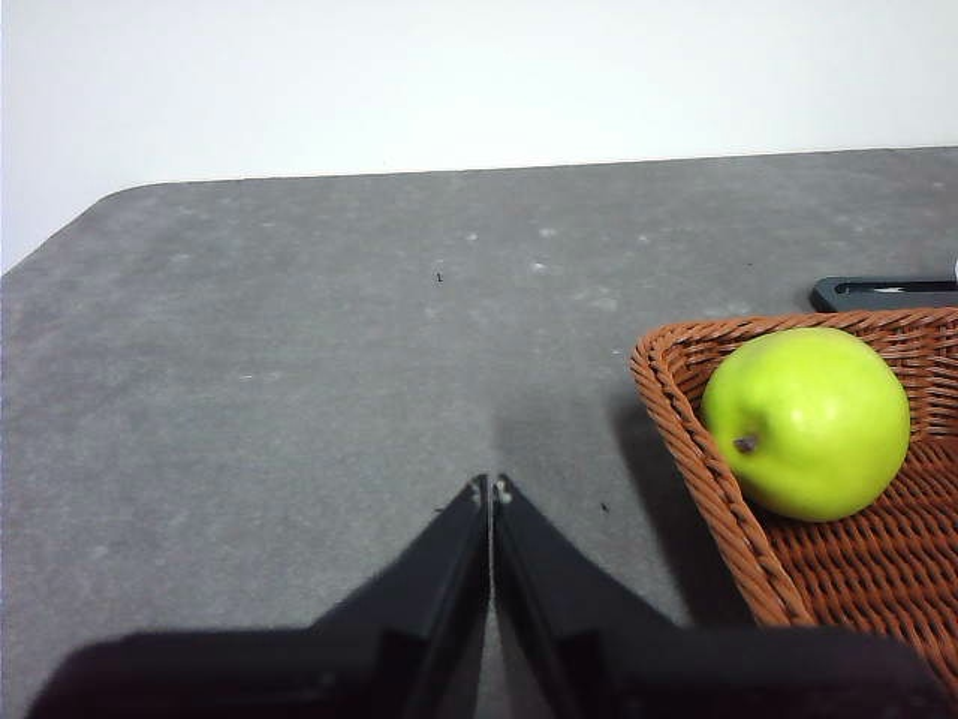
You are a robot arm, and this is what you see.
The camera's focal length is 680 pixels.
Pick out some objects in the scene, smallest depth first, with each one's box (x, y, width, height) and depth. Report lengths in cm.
1. green apple: [702, 328, 208, 193], 23.4 cm
2. brown wicker basket: [630, 309, 328, 391], 25.1 cm

